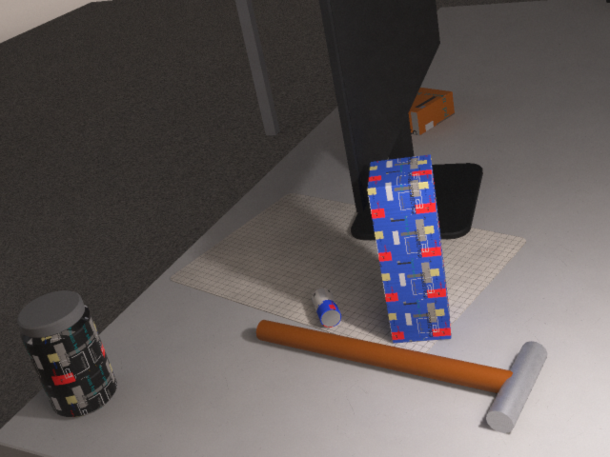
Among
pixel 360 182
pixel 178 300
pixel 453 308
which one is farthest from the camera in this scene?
pixel 178 300

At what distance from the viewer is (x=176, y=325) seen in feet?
3.331

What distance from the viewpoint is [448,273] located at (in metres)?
0.999

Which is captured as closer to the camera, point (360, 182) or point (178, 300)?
point (360, 182)

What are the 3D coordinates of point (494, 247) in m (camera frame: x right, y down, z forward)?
(0.248, 0.024, 1.033)

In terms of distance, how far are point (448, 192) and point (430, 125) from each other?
0.279 m

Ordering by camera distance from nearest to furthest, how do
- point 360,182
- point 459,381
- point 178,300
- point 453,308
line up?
point 459,381 < point 360,182 < point 453,308 < point 178,300

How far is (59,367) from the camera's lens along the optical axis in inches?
33.42

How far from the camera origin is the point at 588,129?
1.294m

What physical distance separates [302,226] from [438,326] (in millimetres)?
360

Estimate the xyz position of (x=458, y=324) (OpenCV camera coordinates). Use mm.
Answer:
(177, 110, 907)

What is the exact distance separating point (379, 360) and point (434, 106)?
0.680 metres

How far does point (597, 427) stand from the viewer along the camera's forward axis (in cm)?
73.3

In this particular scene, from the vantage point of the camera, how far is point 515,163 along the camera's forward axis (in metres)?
1.236

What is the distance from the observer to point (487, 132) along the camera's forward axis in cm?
135.6

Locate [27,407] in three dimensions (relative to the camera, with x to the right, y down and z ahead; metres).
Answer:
(-0.326, 0.209, 0.923)

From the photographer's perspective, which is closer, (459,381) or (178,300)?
(459,381)

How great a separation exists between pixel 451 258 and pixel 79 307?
0.471 meters

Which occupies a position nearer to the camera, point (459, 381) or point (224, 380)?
point (459, 381)

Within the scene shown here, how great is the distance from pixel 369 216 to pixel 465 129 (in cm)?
33.9

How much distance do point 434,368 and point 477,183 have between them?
1.430 feet

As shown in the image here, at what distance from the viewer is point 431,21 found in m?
1.268

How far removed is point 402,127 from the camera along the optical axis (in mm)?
1103
